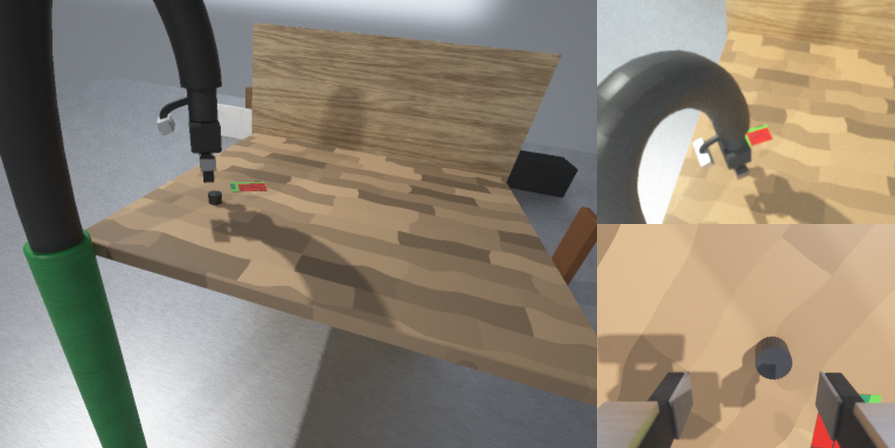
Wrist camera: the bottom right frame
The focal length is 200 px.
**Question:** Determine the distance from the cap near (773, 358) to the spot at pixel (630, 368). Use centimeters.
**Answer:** 13.4

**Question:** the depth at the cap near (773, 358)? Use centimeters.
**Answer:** 15.3

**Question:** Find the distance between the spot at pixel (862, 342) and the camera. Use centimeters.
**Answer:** 16.8

